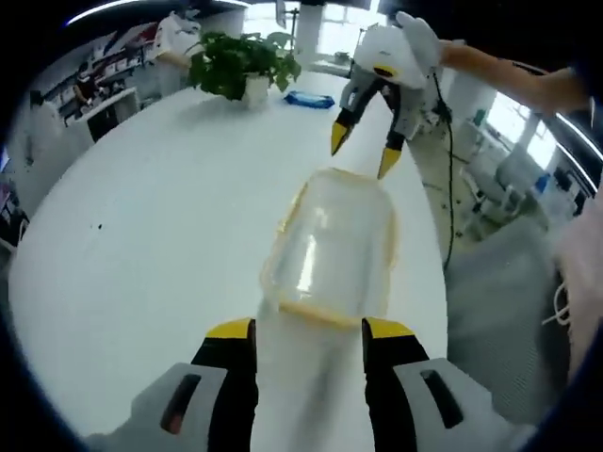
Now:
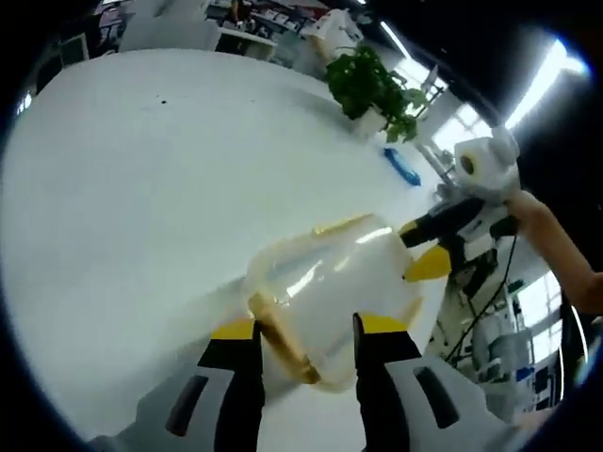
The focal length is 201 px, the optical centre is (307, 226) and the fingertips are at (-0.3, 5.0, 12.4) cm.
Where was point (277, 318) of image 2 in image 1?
[306, 309]
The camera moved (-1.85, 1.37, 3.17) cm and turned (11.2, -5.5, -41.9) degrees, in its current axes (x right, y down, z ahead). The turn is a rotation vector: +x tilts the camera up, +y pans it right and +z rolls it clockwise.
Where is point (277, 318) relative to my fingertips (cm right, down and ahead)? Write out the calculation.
In image 1: (306, 309)
Lens distortion: too large to triangulate
Depth by eye ≈ 10.5 cm
Right of the camera ≈ -1.7 cm
Down from the camera ≈ 5.3 cm
From the fingertips = (right, down, depth) - fingertips = (-1.7, 5.3, 10.5) - (-0.3, 5.0, 12.4) = (-1.4, 0.3, -1.9) cm
Would closing now pinch that exact spot? yes
